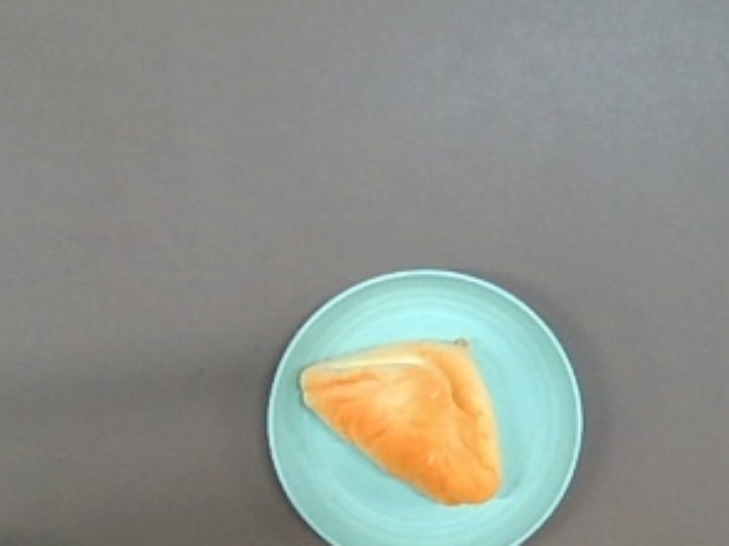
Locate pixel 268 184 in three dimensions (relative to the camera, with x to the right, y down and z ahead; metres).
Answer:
(-0.060, -0.054, 0.616)

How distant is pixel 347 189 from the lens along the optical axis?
0.613 metres

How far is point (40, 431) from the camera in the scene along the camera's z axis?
63.7cm

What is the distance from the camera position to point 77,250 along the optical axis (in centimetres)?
62.7

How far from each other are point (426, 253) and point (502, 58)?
12.8cm

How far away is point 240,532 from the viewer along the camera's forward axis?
2.075ft

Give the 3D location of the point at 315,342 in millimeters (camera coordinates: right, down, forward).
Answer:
(-31, 45, 611)

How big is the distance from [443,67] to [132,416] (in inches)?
11.82

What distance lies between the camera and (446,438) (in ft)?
1.926

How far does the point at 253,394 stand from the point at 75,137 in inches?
7.70

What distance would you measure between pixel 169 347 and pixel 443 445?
19.0 centimetres

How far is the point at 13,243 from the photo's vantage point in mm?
630

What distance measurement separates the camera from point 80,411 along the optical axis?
0.634 meters

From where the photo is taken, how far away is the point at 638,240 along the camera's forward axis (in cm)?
60.3

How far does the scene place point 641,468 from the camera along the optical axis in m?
0.612

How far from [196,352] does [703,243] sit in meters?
0.333

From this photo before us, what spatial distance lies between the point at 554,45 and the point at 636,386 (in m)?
0.221

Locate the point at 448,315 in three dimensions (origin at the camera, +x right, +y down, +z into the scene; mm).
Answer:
(54, 28, 608)
